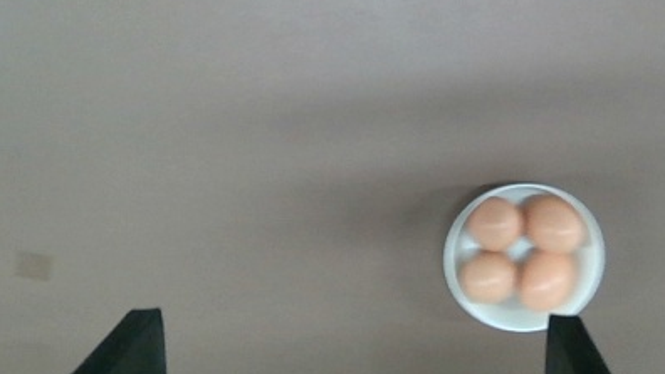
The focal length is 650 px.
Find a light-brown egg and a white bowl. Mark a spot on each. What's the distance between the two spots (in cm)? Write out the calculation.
Light-brown egg: at (494, 223), depth: about 49.3 cm
White bowl: at (509, 316), depth: about 51.4 cm
Difference in the image plane: about 7.9 cm
Depth difference = 51.4 - 49.3 = 2.1 cm
Straight-line distance = sqrt(difference in the image plane^2 + depth difference^2) = sqrt(7.9^2 + 2.1^2) = 8.2 cm
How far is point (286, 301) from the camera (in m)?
0.56
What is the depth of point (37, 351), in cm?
56.5
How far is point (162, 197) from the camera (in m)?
0.55
